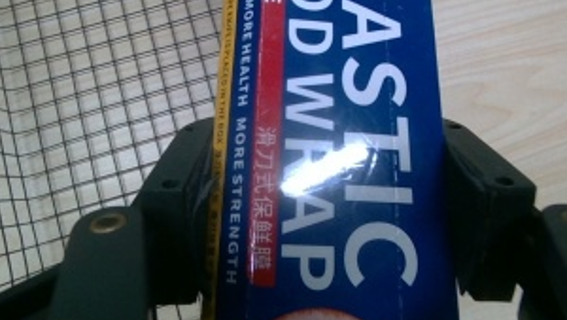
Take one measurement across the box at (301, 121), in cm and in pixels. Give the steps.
True size: about 4.8 cm
Endpoints: (216, 121), (441, 121)
Size in the image = 441 - 216 = 225 px
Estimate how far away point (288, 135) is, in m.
0.084
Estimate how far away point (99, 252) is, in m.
0.061
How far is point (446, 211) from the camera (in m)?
0.083
